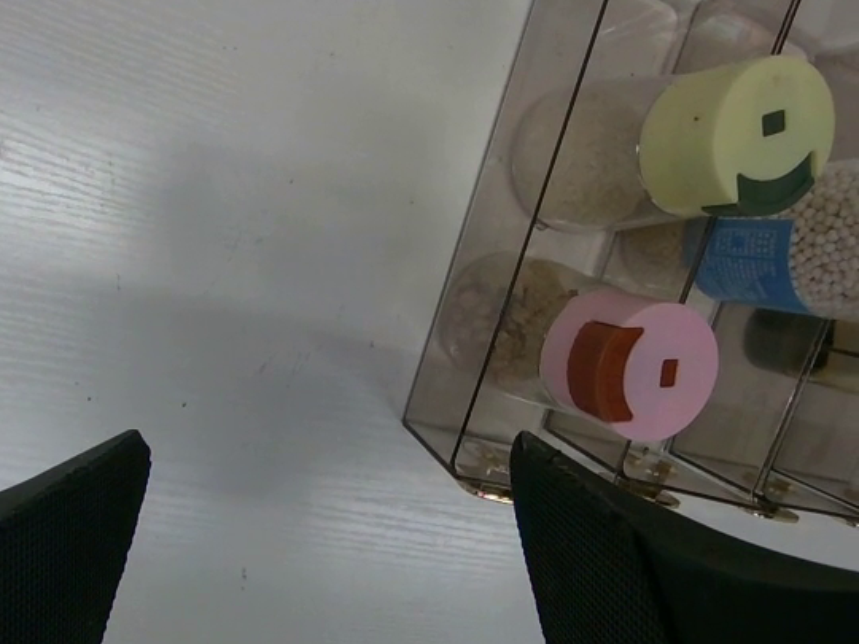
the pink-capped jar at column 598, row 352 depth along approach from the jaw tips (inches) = 2
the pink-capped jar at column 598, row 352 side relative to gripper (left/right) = right
